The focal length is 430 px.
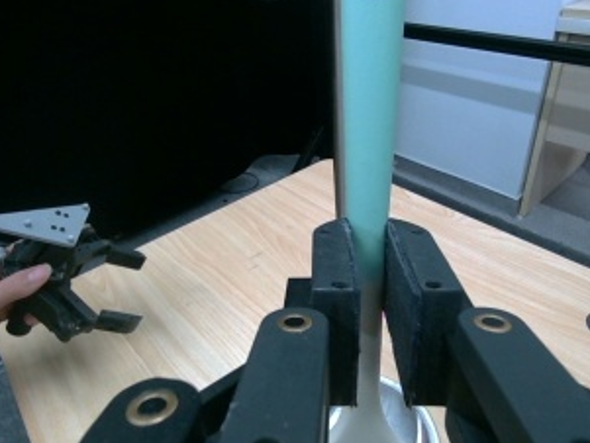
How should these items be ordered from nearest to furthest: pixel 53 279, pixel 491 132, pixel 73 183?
1. pixel 53 279
2. pixel 73 183
3. pixel 491 132

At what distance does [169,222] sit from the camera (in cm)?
159.5

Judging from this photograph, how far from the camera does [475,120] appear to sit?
1.613 meters

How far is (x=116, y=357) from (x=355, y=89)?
1.623 ft

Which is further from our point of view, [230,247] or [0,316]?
[230,247]

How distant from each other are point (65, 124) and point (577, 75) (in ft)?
5.119

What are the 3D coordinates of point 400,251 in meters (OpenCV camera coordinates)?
(0.023, 0.007, 0.090)

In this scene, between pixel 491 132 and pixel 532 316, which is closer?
pixel 532 316

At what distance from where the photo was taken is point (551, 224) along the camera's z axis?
156.7cm

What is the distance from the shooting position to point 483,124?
1596 millimetres

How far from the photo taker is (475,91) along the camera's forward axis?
1.562 metres

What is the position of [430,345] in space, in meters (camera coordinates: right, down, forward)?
(0.025, 0.023, 0.076)

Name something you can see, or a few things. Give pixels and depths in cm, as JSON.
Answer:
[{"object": "handle", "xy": [367, 118], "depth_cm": 8.1}]

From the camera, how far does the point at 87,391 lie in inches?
18.07

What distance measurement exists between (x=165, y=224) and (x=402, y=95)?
1120 millimetres

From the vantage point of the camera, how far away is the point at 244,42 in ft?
5.009

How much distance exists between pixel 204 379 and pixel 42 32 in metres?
1.060

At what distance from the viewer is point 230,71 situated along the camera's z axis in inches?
60.37
